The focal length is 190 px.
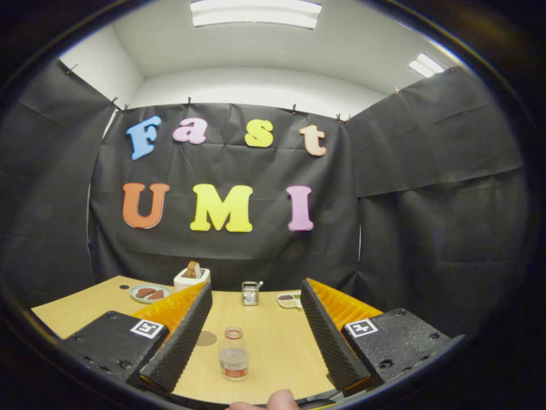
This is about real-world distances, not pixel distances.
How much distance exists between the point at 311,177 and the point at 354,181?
32.3 cm

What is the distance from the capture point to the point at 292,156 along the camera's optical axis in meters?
1.19

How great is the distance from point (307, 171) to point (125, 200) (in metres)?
1.21

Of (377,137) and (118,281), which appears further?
(377,137)

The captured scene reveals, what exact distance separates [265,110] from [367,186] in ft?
3.21

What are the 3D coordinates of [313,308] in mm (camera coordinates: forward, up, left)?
(109, -82, -30)

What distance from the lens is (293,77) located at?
1515 mm

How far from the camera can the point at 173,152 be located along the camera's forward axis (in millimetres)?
1067

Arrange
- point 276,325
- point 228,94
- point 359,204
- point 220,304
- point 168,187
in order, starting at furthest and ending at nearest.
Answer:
point 228,94, point 359,204, point 168,187, point 220,304, point 276,325

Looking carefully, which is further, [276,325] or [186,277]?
[186,277]

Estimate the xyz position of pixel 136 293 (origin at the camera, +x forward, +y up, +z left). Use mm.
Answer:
(588, -464, 615)

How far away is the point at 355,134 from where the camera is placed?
1.22m

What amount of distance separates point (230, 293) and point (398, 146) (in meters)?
1.30

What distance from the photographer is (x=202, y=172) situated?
106.9cm

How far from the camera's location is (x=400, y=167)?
0.87 metres

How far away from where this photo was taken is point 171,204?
0.99 metres

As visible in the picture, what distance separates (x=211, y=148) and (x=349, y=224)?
1.04 metres

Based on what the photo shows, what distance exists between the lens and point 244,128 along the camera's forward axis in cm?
119.5

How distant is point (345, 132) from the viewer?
127.9cm

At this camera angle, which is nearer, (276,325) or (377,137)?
(276,325)

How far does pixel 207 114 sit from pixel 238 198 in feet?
2.63

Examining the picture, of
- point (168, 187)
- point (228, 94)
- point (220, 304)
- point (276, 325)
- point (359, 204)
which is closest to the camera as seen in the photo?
point (276, 325)

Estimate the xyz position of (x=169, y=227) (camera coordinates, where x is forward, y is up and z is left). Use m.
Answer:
(0.946, -0.145, 0.593)
